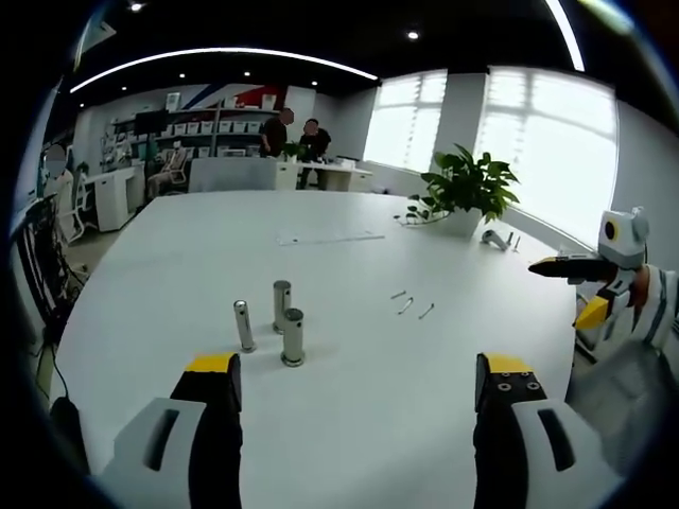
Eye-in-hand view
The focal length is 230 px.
Prompt: What's the spatial distance between the potted plant near (467,191) and the metal pins near (294,337)? No need to be exact.
Response: 79cm

Prompt: What's the spatial distance between pixel (379,118) and the cotter pins near (406,305)? No need to be exact.
Response: 431cm

Prompt: What's the spatial distance between pixel (358,388) and pixel (401,327)? No need to be exact.
Response: 12cm

Prompt: What's the spatial distance between pixel (274,89) and pixel (525,167)? No need to be exact.
Response: 531cm

